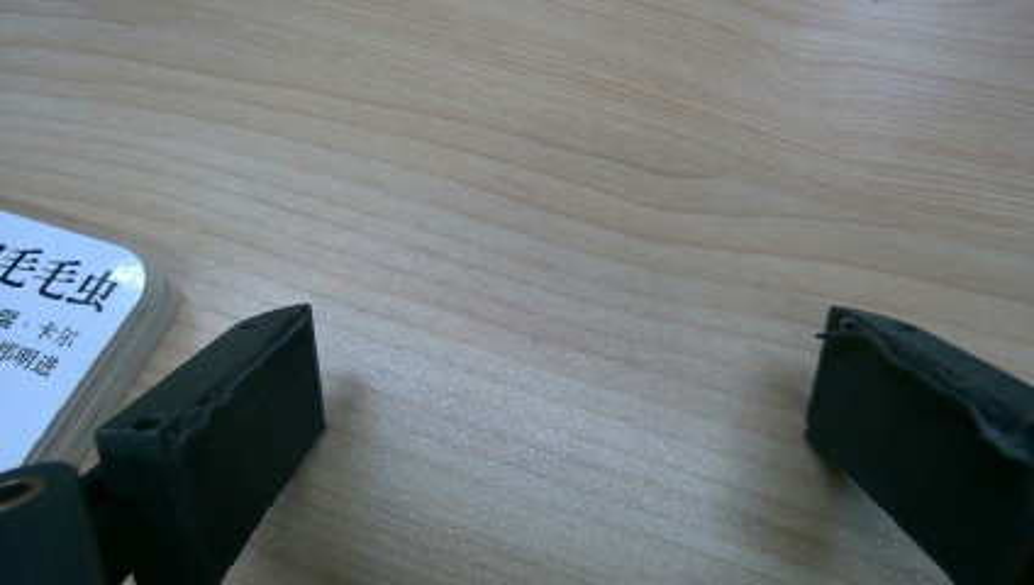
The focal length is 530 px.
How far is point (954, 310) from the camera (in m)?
0.106
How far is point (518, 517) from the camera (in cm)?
8.9
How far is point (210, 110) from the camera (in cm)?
13.3
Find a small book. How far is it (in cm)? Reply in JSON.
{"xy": [89, 298], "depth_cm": 9.7}
